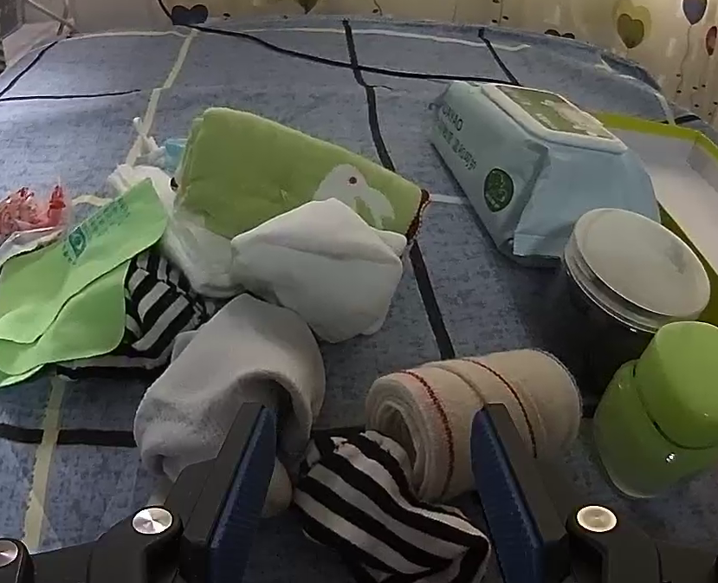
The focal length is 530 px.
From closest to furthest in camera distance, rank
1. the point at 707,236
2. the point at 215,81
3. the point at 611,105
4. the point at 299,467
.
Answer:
the point at 299,467
the point at 707,236
the point at 215,81
the point at 611,105

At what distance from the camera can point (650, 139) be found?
40.7 cm

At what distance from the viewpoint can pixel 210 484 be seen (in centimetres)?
8.9

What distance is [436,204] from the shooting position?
1.043ft

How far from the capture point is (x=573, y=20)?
61.3cm

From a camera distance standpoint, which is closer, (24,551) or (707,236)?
(24,551)

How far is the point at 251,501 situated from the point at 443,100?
315mm

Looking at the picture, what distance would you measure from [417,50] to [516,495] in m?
0.53

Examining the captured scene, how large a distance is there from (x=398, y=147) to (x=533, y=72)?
272 mm

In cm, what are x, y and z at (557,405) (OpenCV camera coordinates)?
(6.8, 4.0, 17.2)

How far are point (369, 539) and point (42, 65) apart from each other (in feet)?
1.73

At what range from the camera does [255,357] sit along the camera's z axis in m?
0.17

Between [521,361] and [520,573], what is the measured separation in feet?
0.36

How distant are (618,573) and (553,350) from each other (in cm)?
18.8

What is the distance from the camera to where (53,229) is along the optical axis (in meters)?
0.24

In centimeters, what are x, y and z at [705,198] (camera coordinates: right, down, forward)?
(29.6, -7.8, 38.1)

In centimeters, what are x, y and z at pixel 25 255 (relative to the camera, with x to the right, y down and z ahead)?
(-16.7, -1.7, 22.8)

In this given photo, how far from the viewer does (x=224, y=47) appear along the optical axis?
0.48 metres

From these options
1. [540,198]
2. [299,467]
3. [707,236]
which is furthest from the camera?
[707,236]

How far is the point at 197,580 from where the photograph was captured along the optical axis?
69 mm

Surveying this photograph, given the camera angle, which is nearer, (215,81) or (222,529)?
(222,529)

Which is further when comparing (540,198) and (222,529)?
(540,198)

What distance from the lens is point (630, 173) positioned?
0.27 m
